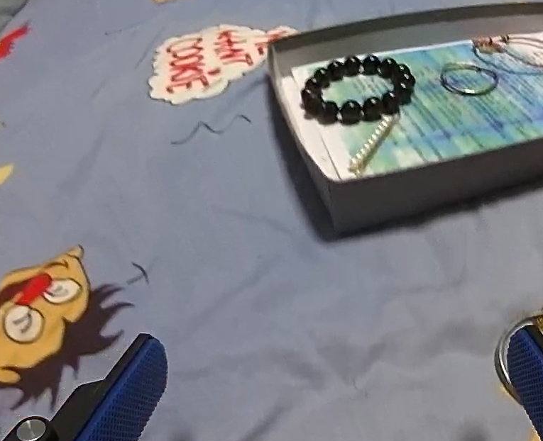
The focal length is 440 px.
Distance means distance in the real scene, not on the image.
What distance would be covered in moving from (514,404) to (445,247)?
8.5cm

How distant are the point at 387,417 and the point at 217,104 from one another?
0.25 meters

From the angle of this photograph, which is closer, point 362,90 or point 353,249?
point 353,249

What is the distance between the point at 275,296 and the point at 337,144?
11.6cm

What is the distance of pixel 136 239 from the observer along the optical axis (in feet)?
0.77

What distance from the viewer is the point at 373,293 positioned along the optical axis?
186 millimetres

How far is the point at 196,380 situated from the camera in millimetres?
165

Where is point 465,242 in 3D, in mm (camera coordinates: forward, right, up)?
(196, 93, -11)

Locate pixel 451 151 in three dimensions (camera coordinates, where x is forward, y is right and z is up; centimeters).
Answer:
(24.5, 10.8, 4.2)

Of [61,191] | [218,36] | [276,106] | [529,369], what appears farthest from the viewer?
[218,36]

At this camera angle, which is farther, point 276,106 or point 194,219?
point 276,106

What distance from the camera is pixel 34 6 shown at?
68.0cm

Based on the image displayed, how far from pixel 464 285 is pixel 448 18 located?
10.46 inches

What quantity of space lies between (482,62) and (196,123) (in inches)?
9.27

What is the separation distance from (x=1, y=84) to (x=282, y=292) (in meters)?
0.45

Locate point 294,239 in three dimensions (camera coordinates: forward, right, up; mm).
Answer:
(219, 11, -9)

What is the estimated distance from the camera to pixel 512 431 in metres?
0.13

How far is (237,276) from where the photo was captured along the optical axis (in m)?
0.21

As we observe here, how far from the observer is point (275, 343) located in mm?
174

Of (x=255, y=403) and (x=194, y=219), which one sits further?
(x=194, y=219)

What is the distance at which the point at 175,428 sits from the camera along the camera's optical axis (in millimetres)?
149

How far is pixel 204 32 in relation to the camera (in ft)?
1.43

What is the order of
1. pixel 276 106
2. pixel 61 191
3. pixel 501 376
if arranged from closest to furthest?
pixel 501 376 → pixel 61 191 → pixel 276 106
